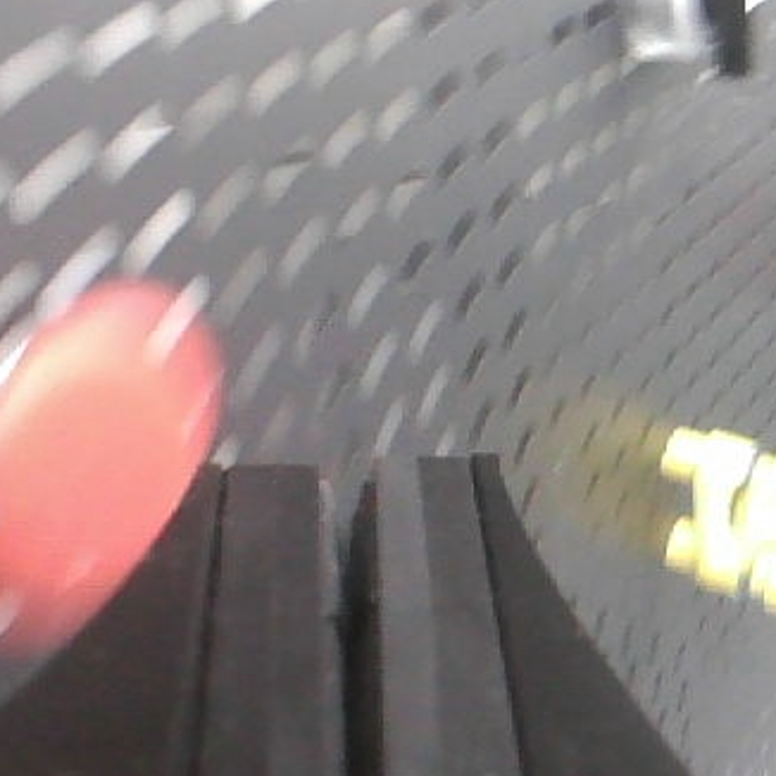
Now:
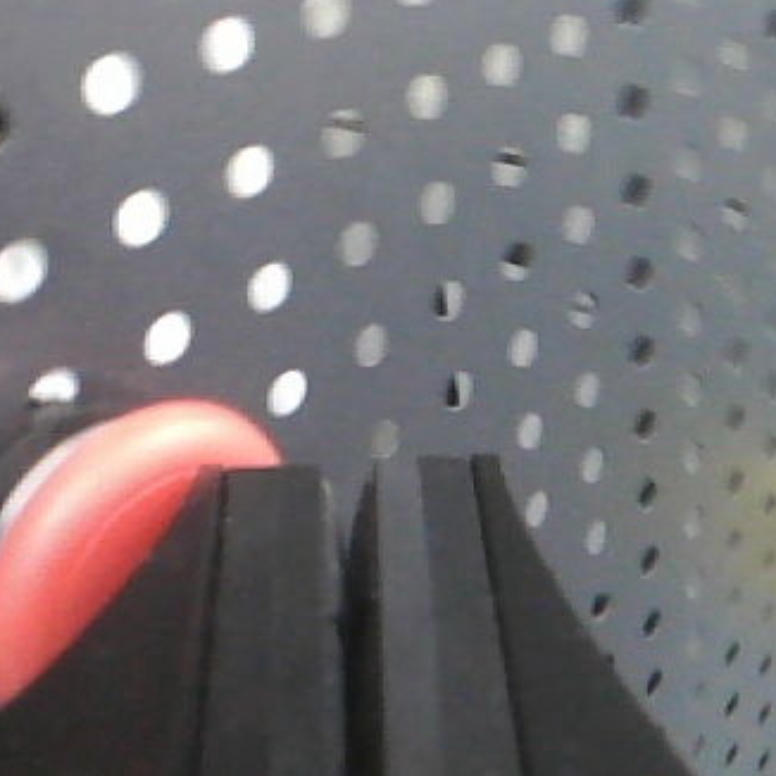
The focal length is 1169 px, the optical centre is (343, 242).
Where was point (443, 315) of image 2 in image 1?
[293, 273]
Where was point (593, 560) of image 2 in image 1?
hidden
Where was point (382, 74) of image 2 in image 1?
[230, 77]
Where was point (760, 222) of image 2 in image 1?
[560, 199]
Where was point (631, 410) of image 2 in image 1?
[460, 358]
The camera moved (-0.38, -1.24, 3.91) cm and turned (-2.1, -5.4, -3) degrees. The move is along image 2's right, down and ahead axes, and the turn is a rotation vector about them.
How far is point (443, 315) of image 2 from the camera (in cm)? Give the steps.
In image 1: (293, 273)
Lens distortion: small
With the camera's turn undone = (293, 273) rotated by (2.1, 5.4, 3) degrees = (403, 230)
Disparity in y = 230 − 315 = -85 px
Pixels from centre = 230 − 242 = -12 px
Depth = (focal length × move down − pixels from centre × move ahead) ÷ disparity = (1169 × (-1.24) − (-12) × 3.91) ÷ (-85) = (-1449.56 − (-46.92)) ÷ (-85) = -1402.64 ÷ (-85) = 16.5 cm
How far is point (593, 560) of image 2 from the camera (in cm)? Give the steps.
In image 1: hidden, so can't triangulate
Depth by eye ≈ 21.3 cm
